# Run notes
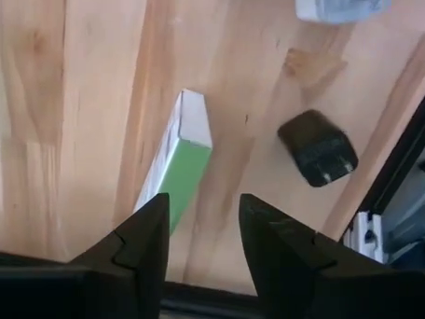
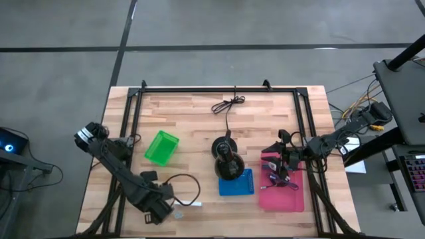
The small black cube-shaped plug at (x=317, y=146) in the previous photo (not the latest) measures 3.1cm across.
